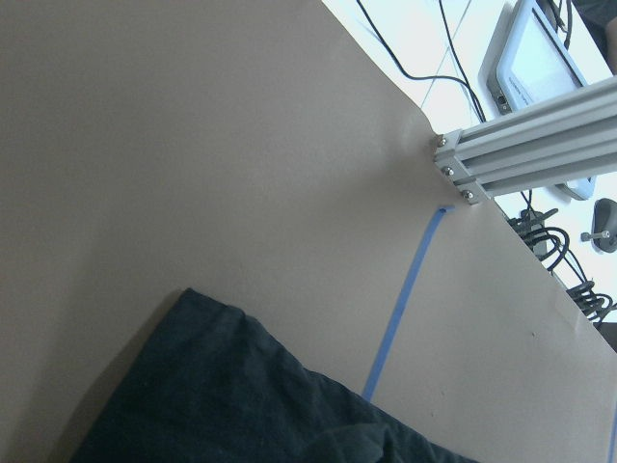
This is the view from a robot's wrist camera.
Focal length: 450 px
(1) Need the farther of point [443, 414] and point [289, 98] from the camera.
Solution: point [443, 414]
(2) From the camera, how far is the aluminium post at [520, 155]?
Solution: 35.0 cm
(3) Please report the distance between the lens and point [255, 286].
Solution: 28.5 cm
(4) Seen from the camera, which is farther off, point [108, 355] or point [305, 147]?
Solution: point [305, 147]
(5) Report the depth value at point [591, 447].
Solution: 51.7 cm
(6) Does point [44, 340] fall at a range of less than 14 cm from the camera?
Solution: no
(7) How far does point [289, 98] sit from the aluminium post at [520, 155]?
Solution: 18.5 cm
